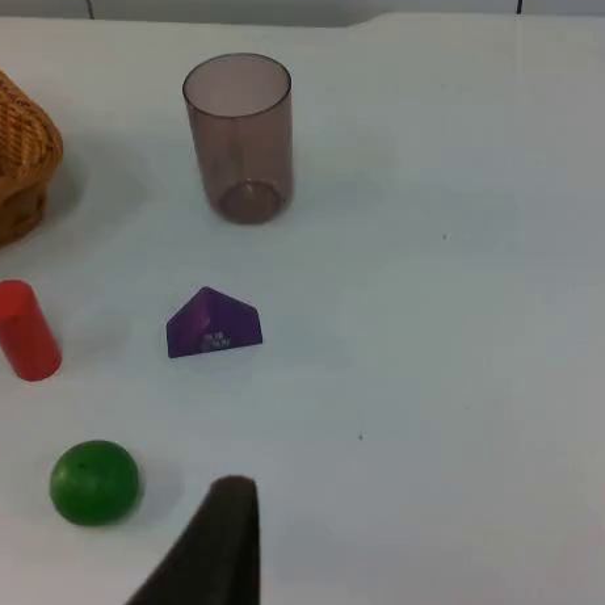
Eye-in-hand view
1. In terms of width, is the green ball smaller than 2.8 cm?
no
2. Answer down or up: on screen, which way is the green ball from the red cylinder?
down
